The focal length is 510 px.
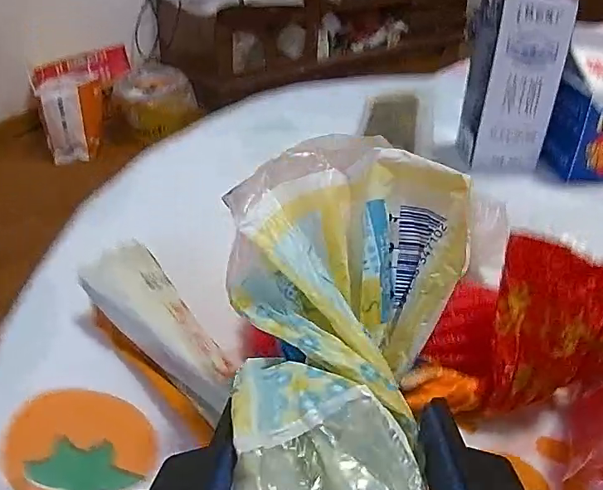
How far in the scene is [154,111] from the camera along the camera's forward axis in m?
1.529

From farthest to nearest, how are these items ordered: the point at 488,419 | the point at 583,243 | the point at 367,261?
1. the point at 583,243
2. the point at 488,419
3. the point at 367,261

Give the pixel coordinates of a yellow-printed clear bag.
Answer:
(343, 405)

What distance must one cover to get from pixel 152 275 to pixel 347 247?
110mm

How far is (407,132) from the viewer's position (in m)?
0.343

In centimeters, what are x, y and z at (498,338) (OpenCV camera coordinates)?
(7.3, 3.4, 17.8)

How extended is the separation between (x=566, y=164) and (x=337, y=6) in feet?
5.849

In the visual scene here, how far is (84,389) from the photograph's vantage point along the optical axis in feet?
0.616

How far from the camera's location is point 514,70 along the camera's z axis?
299 mm

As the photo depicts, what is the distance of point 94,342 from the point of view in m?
0.208

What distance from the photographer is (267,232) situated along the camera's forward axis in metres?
0.122

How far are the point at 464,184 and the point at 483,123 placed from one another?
219mm

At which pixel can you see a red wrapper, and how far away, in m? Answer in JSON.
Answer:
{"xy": [563, 334], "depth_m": 0.162}

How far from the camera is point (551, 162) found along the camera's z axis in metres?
0.342

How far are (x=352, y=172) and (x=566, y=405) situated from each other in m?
0.141

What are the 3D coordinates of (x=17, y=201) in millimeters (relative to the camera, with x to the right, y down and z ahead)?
(-871, -149, 1399)

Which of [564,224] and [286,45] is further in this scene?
[286,45]

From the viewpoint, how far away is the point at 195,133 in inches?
14.12

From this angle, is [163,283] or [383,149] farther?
[163,283]
